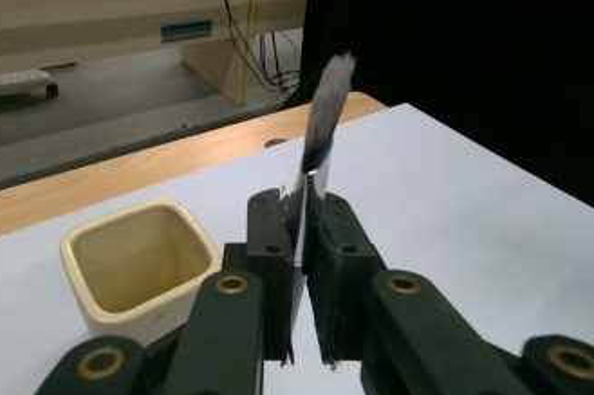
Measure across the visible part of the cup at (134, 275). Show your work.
Real size ≈ 8.1 cm
Endpoints: (76, 300), (213, 243)
Apparent size = √((213 - 76)² + (300 - 243)²) = 148 px
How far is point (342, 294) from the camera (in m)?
0.080
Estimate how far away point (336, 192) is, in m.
0.464
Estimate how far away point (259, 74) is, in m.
1.850
